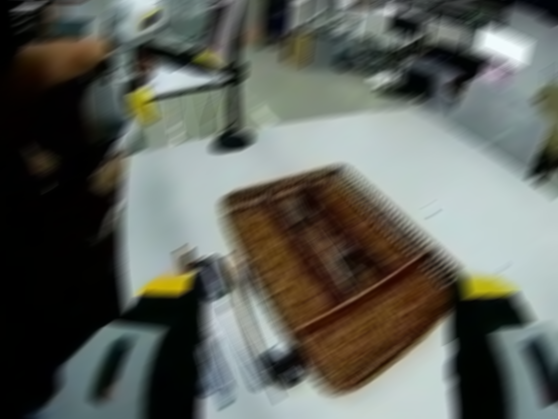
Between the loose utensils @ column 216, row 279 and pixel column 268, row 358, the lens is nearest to pixel column 268, row 358.
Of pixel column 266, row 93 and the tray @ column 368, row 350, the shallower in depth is the tray @ column 368, row 350.
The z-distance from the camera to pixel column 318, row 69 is 4.47 m.
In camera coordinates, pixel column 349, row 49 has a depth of 4.54 m.
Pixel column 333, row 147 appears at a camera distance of 0.65 m.
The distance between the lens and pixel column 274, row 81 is 3.60 m.
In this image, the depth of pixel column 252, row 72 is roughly 3.98 m.
